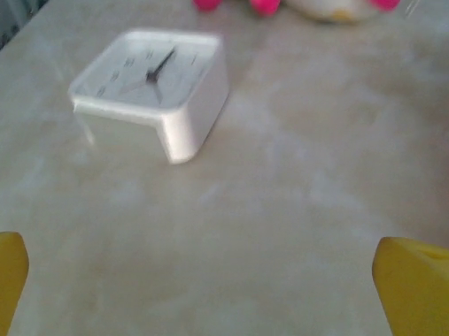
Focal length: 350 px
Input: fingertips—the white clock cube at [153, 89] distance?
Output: That's about 5.6 inches.
